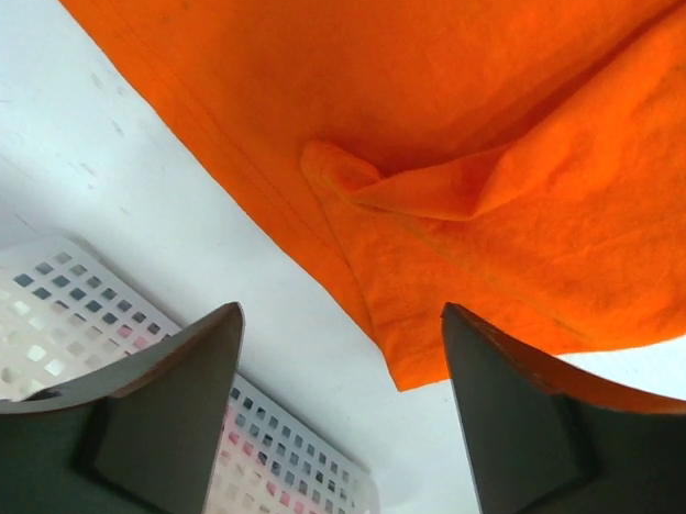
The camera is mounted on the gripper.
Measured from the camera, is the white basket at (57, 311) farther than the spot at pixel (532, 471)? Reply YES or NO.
YES.
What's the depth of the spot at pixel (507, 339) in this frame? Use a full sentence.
The distance between the lens and the spot at pixel (507, 339) is 10.7 cm.
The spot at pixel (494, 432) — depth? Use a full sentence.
Relative to the camera, the spot at pixel (494, 432) sits at a depth of 10.0 cm.
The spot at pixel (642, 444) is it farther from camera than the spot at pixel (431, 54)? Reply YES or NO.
NO.
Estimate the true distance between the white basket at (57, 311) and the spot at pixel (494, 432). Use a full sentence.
Going straight from the white basket at (57, 311) to the spot at pixel (494, 432) covers 21.5 cm.
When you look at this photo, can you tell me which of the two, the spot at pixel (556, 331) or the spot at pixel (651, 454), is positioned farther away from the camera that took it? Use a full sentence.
Of the spot at pixel (556, 331) and the spot at pixel (651, 454), the camera is farther from the spot at pixel (556, 331).
